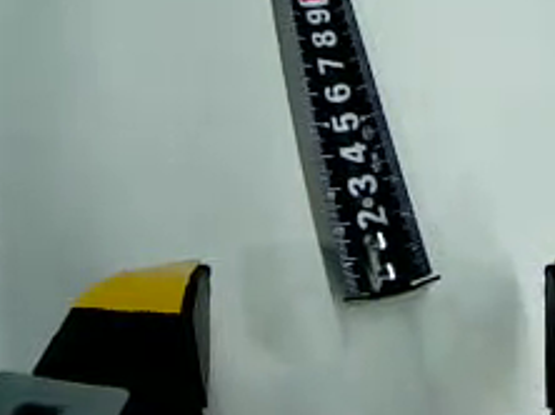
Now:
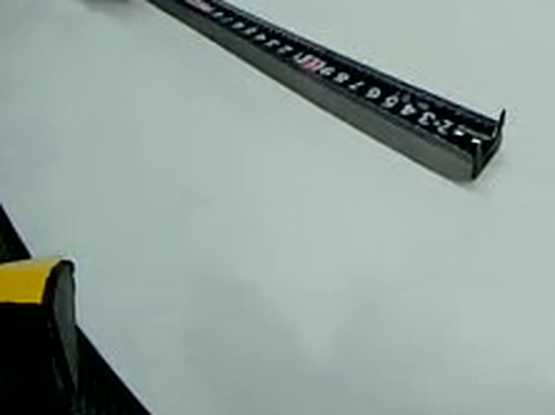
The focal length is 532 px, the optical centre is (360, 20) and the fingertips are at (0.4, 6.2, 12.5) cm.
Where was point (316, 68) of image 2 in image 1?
[310, 3]
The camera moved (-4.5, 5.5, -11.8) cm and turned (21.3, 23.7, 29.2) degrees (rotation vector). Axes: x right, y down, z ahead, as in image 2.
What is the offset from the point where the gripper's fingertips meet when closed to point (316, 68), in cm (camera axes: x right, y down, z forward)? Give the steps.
In image 1: (310, 3)
Lens distortion: small
With the camera's turn undone = (310, 3) rotated by (-21.3, -23.7, -29.2) degrees = (114, 312)
Shift in y = 312 - 68 = 244 px
Pixels from centre = 312 - 20 = 292 px
Depth = (focal length * move down - pixels from centre * move ahead) / shift = (532 * 5.5 - 292 * (-11.8)) / 244 = (2926 - (-3445.6)) / 244 = 6371.6 / 244 = 26.1 cm
Right of the camera = (x - centre x) * depth / focal length = (316 - 360) * 26.1 / 532 = -2.2 cm
Down from the camera = (y - centre y) * depth / focal length = (68 - 20) * 26.1 / 532 = 2.4 cm
Offset = (right, down, depth) - fingertips = (-2.2, 2.4, 26.1) - (0.4, 6.2, 12.5) = (-2.6, -3.8, 13.6) cm
Would the fingertips close on that exact spot? no
